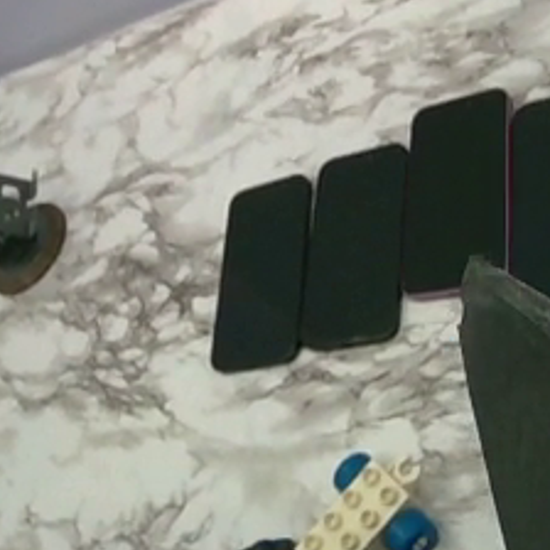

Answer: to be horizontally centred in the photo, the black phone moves left.
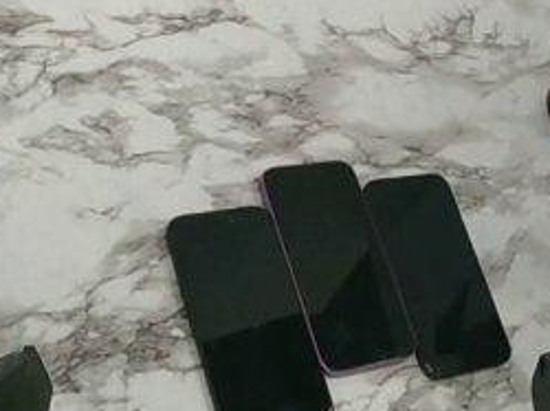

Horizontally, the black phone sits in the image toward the right.
